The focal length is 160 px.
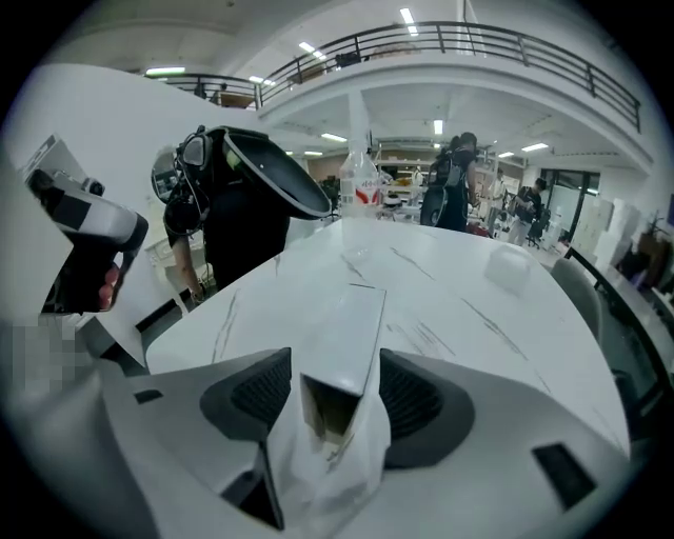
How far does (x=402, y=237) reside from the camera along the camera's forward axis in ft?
1.39

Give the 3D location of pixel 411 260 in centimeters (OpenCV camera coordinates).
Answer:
(15.6, -2.5, 31.2)

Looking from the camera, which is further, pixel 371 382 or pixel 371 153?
pixel 371 153

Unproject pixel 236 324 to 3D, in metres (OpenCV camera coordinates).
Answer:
(-0.134, 0.071, 0.189)

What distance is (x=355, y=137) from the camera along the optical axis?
2.05 metres

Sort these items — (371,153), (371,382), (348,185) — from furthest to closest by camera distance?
(371,153) → (348,185) → (371,382)

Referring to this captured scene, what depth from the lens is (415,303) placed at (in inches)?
8.24

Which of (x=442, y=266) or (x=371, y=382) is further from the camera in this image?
(x=442, y=266)

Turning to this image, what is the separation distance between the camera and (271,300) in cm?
23.1

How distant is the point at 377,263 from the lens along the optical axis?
12.17 inches

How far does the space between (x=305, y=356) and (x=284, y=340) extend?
0.111 ft

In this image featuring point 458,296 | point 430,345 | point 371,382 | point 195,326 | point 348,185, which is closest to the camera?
point 371,382

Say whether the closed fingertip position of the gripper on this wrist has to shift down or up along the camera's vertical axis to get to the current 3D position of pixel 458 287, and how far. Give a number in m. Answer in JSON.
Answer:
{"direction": "up", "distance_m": 0.027}

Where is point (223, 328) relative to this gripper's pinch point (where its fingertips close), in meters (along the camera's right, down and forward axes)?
(-0.143, 0.023, 0.075)

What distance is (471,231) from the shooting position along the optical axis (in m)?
1.58

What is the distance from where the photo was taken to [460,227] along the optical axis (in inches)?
49.95

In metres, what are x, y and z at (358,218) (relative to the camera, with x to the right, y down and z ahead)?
(0.043, -0.102, 0.291)

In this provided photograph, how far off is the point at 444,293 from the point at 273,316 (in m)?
0.26

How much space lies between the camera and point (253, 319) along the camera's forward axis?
0.20m

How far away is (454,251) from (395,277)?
216 mm

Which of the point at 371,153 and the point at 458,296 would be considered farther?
the point at 371,153

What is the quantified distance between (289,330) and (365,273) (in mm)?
163

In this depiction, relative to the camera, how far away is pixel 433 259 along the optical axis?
1.020 ft

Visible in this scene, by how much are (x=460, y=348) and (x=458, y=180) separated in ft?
5.49

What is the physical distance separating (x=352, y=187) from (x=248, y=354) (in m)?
0.29

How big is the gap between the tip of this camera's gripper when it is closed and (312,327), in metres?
0.08

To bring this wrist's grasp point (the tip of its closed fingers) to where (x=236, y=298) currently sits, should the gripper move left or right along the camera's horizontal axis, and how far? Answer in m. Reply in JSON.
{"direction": "left", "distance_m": 0.157}
